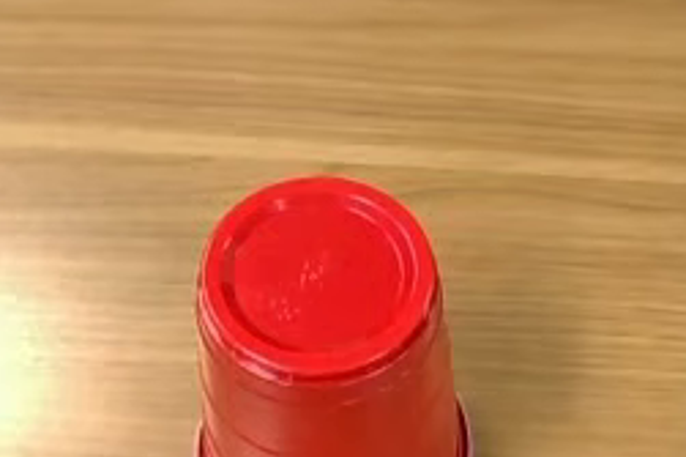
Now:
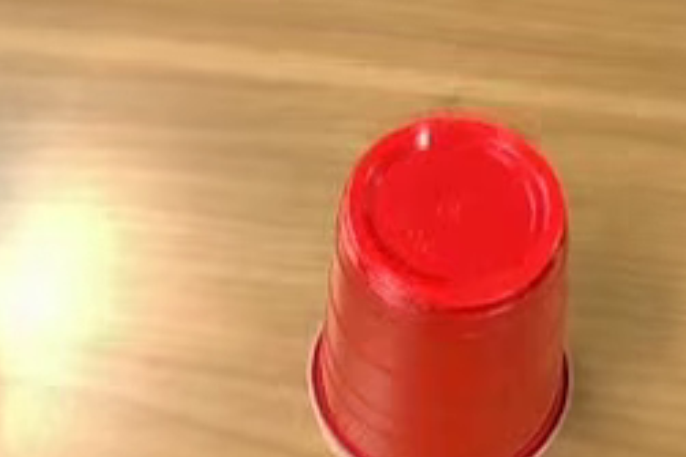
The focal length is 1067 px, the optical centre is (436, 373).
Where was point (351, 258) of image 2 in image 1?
[213, 333]
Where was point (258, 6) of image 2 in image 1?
[133, 83]
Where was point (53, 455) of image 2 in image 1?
out of view
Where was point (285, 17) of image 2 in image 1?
[162, 92]
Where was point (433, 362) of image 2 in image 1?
[308, 436]
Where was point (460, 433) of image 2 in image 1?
out of view
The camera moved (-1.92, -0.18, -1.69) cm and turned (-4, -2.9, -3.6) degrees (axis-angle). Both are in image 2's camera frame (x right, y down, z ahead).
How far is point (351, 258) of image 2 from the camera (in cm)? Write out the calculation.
Match in image 1: (213, 333)
Lens distortion: small
With the camera's turn undone = (213, 333) rotated by (4, 2.9, 3.6) degrees = (273, 247)
Parallax in x = 273 - 351 = -78 px
Pixels from centre = 273 - 436 = -163 px
Depth = (focal length * move right - pixels from centre * move ahead) / parallax = (1067 * (-1.92) - (-163) * (-1.69)) / (-78) = (-2048.64 - 275.47) / (-78) = -2324.11 / (-78) = 29.8 cm
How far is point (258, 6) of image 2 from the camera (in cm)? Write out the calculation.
Match in image 1: (133, 83)
Lens distortion: small
With the camera's turn undone = (133, 83) rotated by (4, 2.9, 3.6) degrees = (206, -12)
Parallax in x = 206 - 258 = -52 px
Pixels from centre = 206 - 436 = -230 px
Depth = (focal length * move right - pixels from centre * move ahead) / parallax = (1067 * (-1.92) - (-230) * (-1.69)) / (-52) = (-2048.64 - 388.7) / (-52) = -2437.34 / (-52) = 46.9 cm
